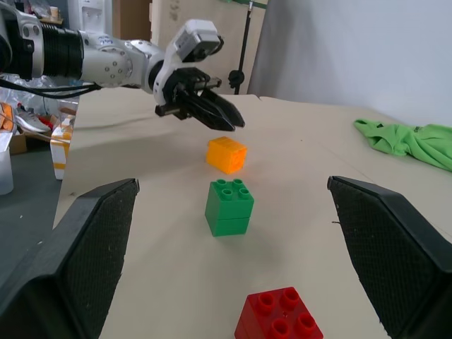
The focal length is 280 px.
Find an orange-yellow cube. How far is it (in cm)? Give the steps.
Pixel: (227, 155)
Opposite edges: (208, 146), (243, 164)
Apparent size = √((243 − 208)² + (164 − 146)²) = 39 px
Real size ≈ 5.1 cm
Distance = focal length × real size ÷ apparent size = 280 × 5.1 ÷ 39 = 36.6 cm
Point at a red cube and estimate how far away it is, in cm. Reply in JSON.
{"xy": [273, 314], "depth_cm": 14.5}
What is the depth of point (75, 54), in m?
0.321
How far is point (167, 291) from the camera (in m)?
0.190
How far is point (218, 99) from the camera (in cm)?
35.0
